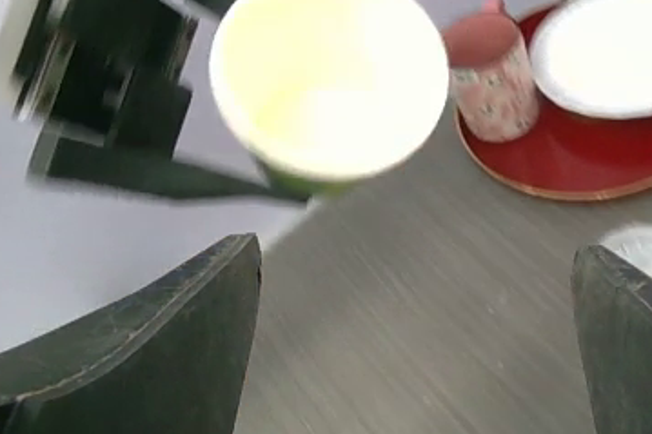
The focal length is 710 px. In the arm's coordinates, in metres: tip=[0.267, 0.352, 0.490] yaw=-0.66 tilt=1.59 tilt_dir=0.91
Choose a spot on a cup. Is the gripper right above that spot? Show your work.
Cup: at (327, 60)
Where the gripper would land: below the image
Error right in the image: about -0.057 m
Error up in the image: about 0.148 m
Image right, in the arm's axes = (cos(yaw), sin(yaw)) = (cos(-0.66), sin(-0.66)) = (0.790, -0.613)
Image up, in the arm's axes = (-sin(yaw), cos(yaw)) = (0.613, 0.790)
Move = error right * image right + error up * image up = -0.057 * (0.790, -0.613) + 0.148 * (0.613, 0.790) = (0.046, 0.152) m
Goal = tip + move = (0.267, 0.352) + (0.046, 0.152) = (0.313, 0.504) m
Distance to move = sqrt(0.046^2 + 0.152^2) = 0.159 m
Lined up (within 0.02 m)? 0.159 >= 0.02, so no
